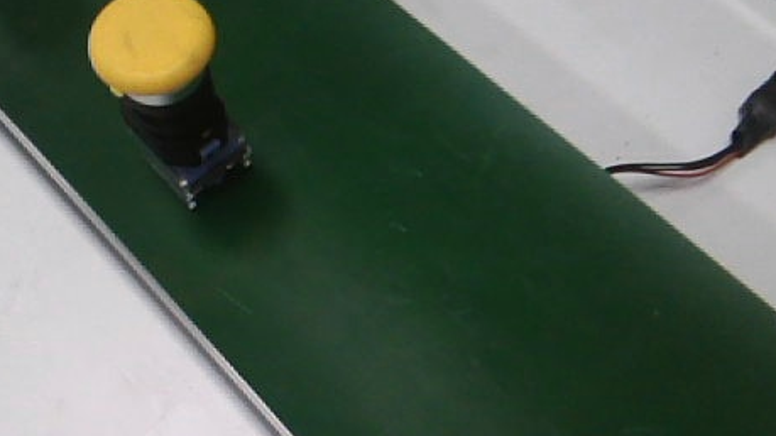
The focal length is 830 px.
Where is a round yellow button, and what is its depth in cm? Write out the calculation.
Location: (151, 36)
Edge pixels: (90, 41), (215, 41)
Apparent span = 215 - 90 = 125 px
Physical span ~ 3.7 cm
Depth = focal length * physical span / apparent span = 830 * 3.7 / 125 = 24.6 cm
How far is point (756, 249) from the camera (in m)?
0.351
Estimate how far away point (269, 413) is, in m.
0.279
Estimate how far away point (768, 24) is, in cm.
39.5
